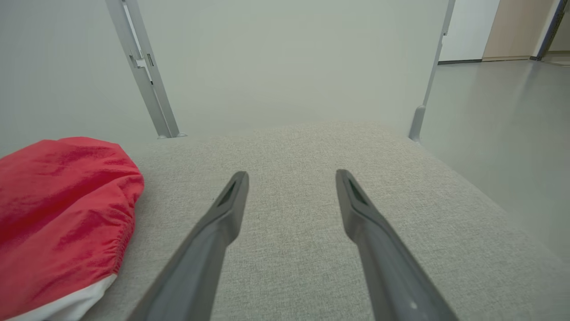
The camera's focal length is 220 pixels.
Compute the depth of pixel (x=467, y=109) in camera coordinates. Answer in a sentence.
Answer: The depth is 76.7 inches.
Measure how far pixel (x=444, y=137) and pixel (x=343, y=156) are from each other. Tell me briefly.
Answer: Just about 65.2 inches.
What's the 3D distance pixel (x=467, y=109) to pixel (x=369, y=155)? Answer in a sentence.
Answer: They're about 88.6 inches apart.
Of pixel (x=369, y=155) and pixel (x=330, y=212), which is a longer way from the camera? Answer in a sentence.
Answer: Pixel (x=369, y=155) is more distant.
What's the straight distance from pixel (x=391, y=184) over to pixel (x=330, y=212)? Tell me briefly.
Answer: Looks like 4.0 inches.
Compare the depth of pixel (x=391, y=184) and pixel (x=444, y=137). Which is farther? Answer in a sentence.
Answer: It would be pixel (x=444, y=137).
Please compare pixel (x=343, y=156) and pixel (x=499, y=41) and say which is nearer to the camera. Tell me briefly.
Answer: Pixel (x=343, y=156), I think.
